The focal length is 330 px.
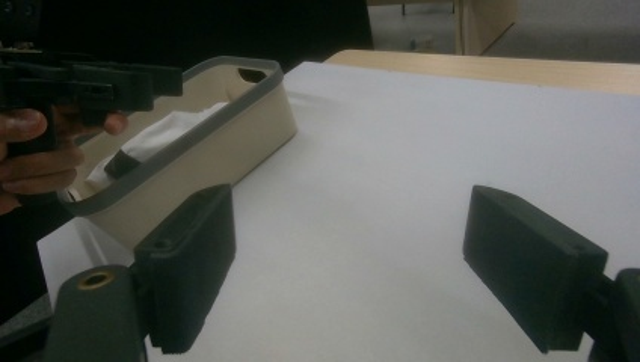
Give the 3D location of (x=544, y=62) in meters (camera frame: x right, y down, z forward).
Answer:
(0.292, -0.154, 0.423)

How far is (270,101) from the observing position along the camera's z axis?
1.249 ft

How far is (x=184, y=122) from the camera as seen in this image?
447 millimetres

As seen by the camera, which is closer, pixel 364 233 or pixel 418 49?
pixel 364 233

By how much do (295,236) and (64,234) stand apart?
32.8 cm

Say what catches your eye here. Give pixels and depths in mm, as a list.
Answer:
- cloth (162,136): 431 mm
- bin (218,142): 349 mm

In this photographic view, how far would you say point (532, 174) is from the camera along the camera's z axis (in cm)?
27.3

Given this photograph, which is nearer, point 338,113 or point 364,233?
point 364,233

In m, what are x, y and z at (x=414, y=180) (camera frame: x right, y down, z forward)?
(0.089, -0.001, 0.309)

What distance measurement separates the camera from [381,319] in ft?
0.733

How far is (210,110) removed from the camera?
48.2 centimetres

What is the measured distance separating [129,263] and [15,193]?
129 millimetres

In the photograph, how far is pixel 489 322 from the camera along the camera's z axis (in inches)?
7.93

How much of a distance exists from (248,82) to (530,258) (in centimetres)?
46.9

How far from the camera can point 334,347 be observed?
0.218m

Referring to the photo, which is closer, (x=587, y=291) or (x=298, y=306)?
(x=587, y=291)

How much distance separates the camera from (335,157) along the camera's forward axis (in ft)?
1.219

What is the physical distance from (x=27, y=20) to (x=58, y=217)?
115.8 centimetres
